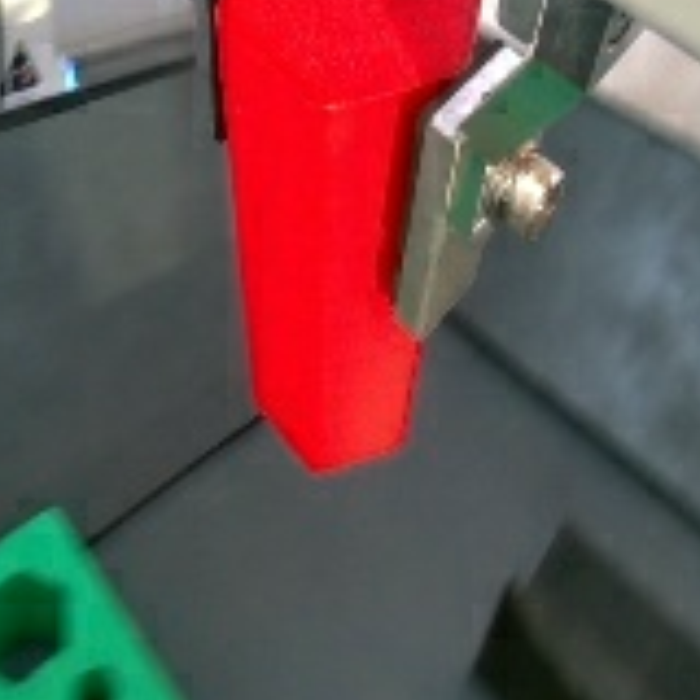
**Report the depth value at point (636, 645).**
It's roughly 462 mm from the lens.

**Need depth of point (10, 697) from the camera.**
325 mm, roughly.

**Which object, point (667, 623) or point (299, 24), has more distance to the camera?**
The more distant is point (667, 623).

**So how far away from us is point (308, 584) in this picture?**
About 460 mm.

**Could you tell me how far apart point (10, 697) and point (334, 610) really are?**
It's about 202 mm.

